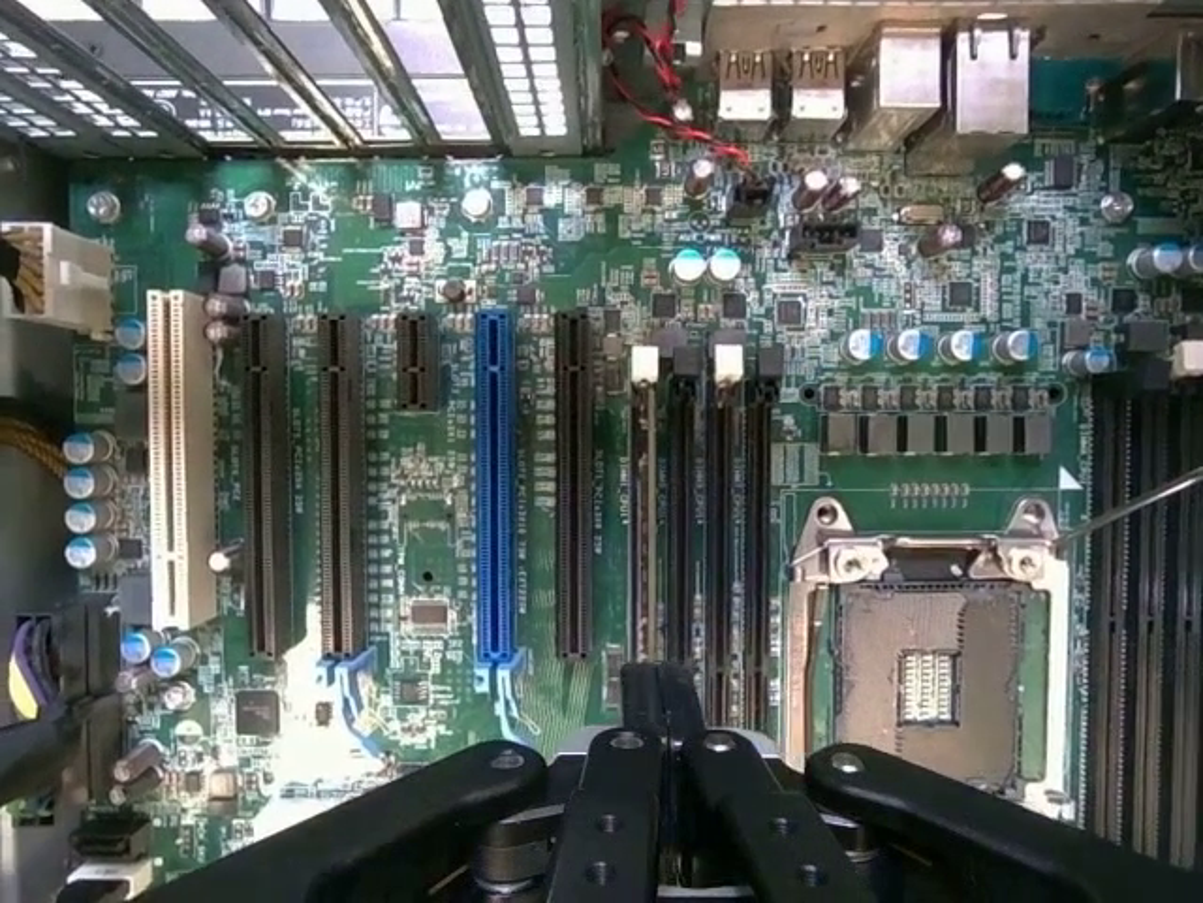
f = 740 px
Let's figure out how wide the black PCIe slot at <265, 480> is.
Maybe 1.2 cm.
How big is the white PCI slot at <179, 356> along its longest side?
It comes to about 8.5 cm.
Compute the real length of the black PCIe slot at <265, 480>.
It measures roughly 8.9 cm.
